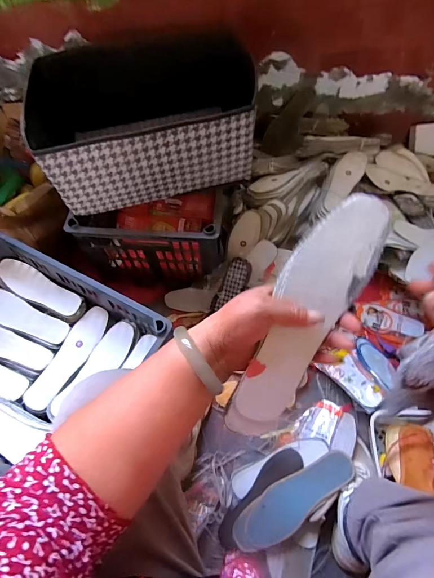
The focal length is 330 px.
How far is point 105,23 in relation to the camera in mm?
783

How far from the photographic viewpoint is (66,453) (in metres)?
0.28

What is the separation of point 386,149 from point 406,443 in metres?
0.79

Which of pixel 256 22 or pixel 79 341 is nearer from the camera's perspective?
pixel 79 341

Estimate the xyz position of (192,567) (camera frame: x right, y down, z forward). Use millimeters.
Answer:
(-28, 314, 374)

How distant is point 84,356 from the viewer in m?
0.71

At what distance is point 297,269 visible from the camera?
0.31 meters

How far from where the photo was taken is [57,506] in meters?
0.26

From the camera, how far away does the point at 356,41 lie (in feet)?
2.95

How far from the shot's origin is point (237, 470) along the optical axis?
2.426 feet

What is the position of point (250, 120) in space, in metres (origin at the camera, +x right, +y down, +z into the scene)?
(0.064, -0.320, 0.629)

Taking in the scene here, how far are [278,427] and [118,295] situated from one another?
477 mm

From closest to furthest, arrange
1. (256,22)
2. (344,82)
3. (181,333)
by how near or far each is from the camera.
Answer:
(181,333)
(256,22)
(344,82)

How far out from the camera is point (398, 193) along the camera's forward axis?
2.957 feet

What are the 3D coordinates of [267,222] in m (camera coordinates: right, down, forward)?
(0.123, -0.161, 0.808)

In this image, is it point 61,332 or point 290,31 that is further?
point 290,31

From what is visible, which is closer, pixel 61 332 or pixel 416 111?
pixel 61 332

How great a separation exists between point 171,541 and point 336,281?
33.7 centimetres

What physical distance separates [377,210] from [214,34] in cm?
75.5

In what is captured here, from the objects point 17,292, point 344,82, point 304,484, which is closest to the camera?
point 304,484

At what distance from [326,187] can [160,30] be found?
0.55 metres

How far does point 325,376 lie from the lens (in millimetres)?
830

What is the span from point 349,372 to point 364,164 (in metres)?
0.54
